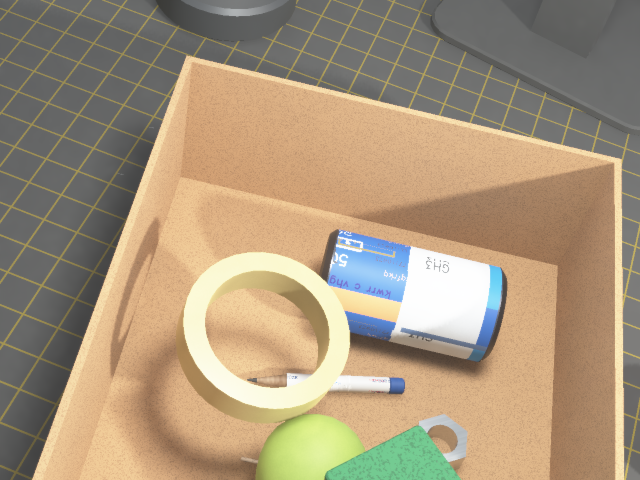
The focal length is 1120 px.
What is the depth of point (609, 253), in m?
0.713
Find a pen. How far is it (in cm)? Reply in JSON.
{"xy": [342, 383], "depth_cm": 73.6}
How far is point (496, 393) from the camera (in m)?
0.763
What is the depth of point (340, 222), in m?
0.833
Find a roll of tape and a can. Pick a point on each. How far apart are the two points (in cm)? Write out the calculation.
Roll of tape: at (287, 285), depth ~ 68.8 cm
Can: at (416, 295), depth ~ 72.7 cm
Gap in the image plane ~ 8.3 cm
Depth gap = 72.7 - 68.8 = 3.9 cm
Total distance = sqrt(gap in the image plane**2 + depth gap**2) = sqrt(8.3**2 + 3.9**2) = 9.2 cm
